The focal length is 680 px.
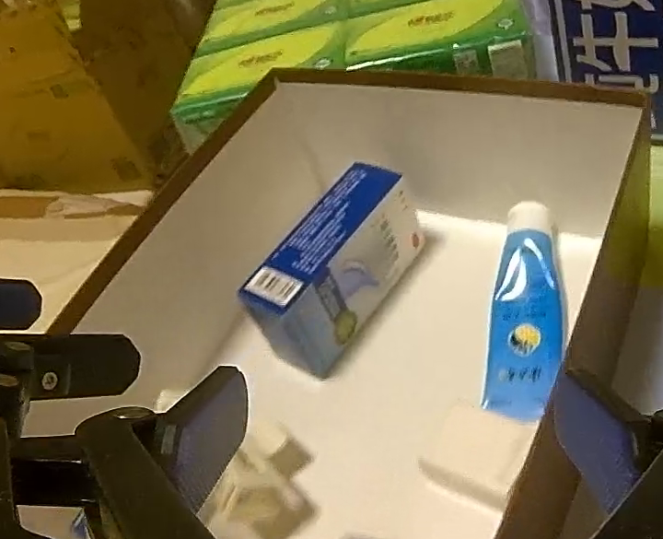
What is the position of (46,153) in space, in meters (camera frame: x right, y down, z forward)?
(-0.549, -0.211, 1.231)

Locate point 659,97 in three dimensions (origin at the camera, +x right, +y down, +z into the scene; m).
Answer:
(0.223, -0.116, 0.423)

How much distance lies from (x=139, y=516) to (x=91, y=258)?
104.9cm

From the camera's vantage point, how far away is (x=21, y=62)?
3.539ft

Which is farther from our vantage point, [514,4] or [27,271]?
[27,271]

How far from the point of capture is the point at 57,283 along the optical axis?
104.6 centimetres

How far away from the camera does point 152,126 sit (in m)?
1.205

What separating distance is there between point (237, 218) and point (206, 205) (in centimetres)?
3.1

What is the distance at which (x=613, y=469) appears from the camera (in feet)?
0.318

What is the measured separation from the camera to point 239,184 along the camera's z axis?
444 millimetres

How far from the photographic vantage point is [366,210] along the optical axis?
0.405 m

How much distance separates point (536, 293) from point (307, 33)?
0.272 m

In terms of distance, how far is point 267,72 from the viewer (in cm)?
49.1

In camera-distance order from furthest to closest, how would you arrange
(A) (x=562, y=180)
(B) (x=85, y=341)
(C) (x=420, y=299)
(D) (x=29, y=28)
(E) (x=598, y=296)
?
(D) (x=29, y=28) > (C) (x=420, y=299) > (A) (x=562, y=180) > (E) (x=598, y=296) > (B) (x=85, y=341)

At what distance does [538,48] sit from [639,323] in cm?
20.3

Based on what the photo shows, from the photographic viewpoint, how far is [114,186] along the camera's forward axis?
4.062 ft

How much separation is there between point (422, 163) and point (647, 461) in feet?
1.213

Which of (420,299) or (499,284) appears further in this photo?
(420,299)

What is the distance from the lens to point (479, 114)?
389 mm

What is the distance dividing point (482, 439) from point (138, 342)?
7.93 inches

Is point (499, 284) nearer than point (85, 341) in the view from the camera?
No

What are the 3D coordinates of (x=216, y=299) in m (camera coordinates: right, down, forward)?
(-0.075, 0.020, 0.445)

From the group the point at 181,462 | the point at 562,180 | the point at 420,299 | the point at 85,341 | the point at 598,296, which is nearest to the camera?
the point at 181,462
